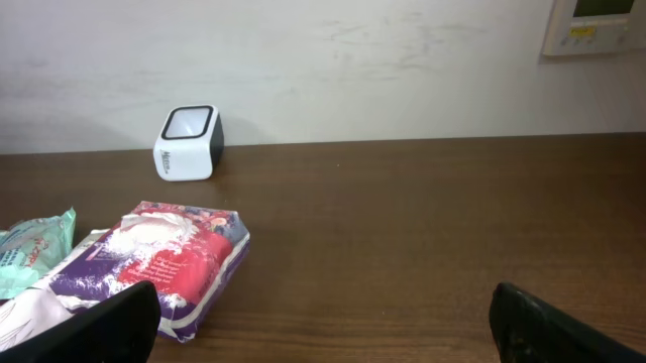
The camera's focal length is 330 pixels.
Q1. In the direction the gripper is pointing, how far off is the green packet, in cm? Reply in plain English.
A1. Roughly 20.8 centimeters ahead of the tips.

Q2. How far sideways must you move the gripper to be aligned with the green packet, in cm? Reply in plain English.
A2. Probably 29.8 centimeters left.

